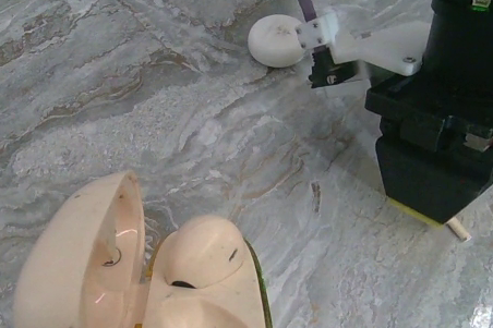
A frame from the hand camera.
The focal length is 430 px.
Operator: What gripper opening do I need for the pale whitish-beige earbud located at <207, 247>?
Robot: Approx. 1.4 cm
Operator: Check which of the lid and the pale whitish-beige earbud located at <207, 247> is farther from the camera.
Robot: The pale whitish-beige earbud
